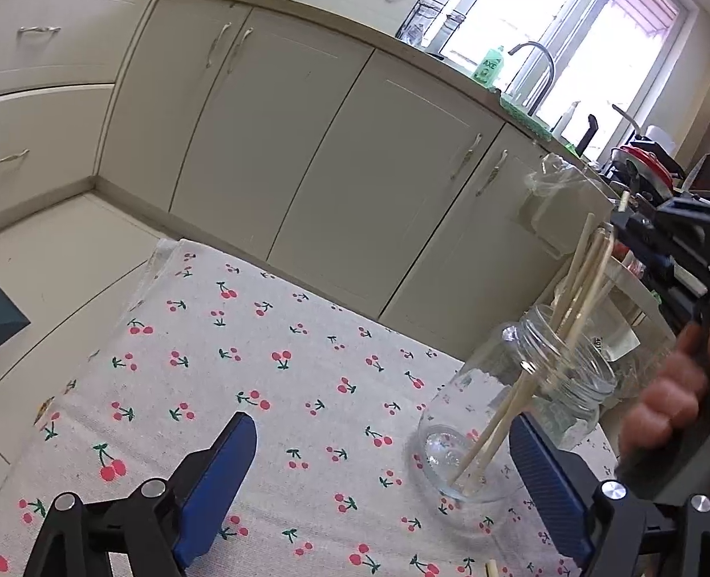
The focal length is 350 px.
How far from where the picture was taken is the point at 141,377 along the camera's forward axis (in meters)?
0.152

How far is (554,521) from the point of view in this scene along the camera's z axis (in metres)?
0.066

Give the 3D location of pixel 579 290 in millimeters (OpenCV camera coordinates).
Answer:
(122, -1, 164)

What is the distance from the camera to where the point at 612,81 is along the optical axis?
3.624ft

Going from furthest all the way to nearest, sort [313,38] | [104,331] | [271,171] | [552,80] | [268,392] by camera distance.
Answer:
[552,80], [271,171], [313,38], [104,331], [268,392]

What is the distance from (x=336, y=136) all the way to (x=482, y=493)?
33.31 inches

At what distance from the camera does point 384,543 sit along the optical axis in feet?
0.461

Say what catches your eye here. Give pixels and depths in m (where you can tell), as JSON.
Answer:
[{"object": "clear glass jar", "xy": [503, 407]}, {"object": "cherry-print tablecloth", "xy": [292, 384], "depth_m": 0.206}, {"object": "sink tap", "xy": [551, 66], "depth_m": 0.962}]

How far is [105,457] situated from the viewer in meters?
0.109

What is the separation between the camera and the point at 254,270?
0.282 metres

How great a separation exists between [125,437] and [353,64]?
0.892 meters

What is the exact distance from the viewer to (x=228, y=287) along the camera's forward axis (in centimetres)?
24.9

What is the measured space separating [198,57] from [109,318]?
737mm

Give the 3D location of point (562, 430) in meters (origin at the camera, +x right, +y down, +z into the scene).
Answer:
(0.106, 0.071, 0.147)

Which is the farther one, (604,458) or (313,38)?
(313,38)

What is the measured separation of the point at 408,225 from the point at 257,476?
32.65 inches

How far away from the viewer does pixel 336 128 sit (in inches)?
32.69

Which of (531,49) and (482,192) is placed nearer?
(482,192)
